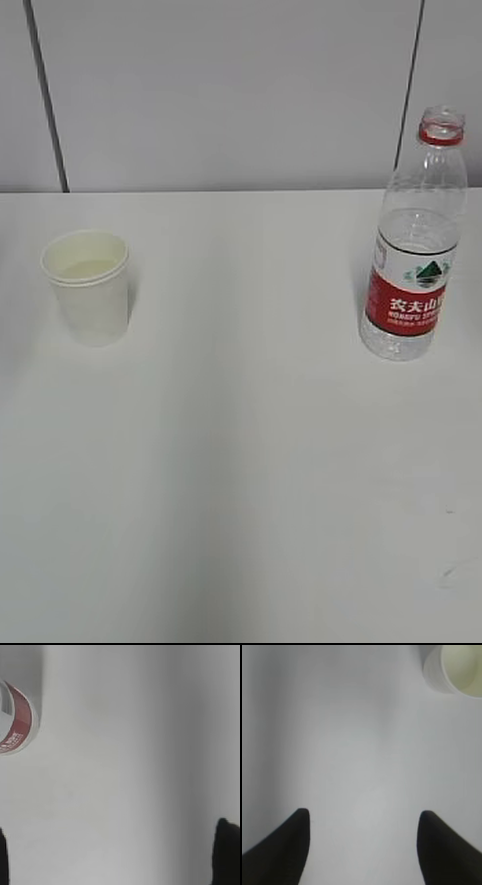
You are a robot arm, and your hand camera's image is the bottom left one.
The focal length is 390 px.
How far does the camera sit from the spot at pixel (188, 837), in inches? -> 14.9 inches
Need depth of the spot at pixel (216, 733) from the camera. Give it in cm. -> 38.0 centimetres
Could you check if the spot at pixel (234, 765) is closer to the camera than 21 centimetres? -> no
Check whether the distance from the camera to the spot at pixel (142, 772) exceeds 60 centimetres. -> no
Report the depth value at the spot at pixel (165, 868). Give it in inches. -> 14.9 inches
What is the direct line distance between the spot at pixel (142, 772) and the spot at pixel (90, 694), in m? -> 0.092 metres
